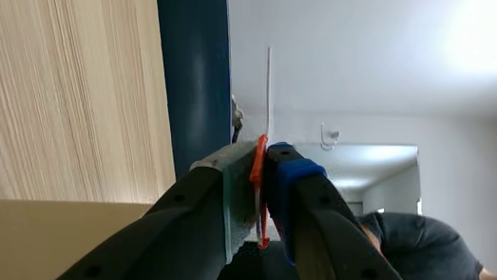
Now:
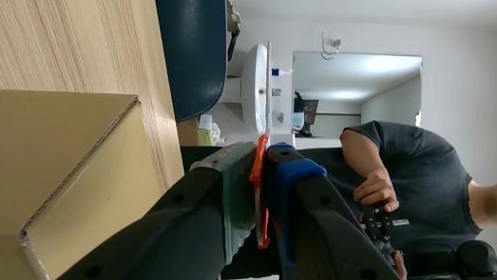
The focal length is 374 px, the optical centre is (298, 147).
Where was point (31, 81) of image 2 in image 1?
[58, 189]
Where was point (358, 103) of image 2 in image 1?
[359, 191]
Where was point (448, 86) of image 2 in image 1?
[446, 173]
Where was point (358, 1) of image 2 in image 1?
[354, 96]
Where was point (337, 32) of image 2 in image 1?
[335, 125]
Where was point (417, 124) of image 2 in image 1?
[419, 211]
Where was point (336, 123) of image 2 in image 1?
hidden
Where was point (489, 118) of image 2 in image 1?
[491, 204]
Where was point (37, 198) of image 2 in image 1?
out of view
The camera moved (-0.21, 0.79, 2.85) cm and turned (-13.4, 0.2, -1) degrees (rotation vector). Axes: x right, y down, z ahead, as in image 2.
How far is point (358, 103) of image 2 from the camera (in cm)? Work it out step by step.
In image 1: (359, 191)
Lens distortion: small
Without the rotation = (359, 191) rotated by (13.4, -0.2, 1) degrees = (358, 104)
Disparity in y = 104 - 103 = 1 px, too small to triangulate
Depth by eye ≈ 313.0 cm
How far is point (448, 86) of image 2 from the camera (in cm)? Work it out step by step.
In image 1: (446, 173)
Lens distortion: small
Without the rotation = (446, 173) rotated by (13.4, -0.2, 1) degrees = (446, 88)
Disparity in x = 446 - 448 = -2 px, too small to triangulate
Depth by eye ≈ 253.3 cm
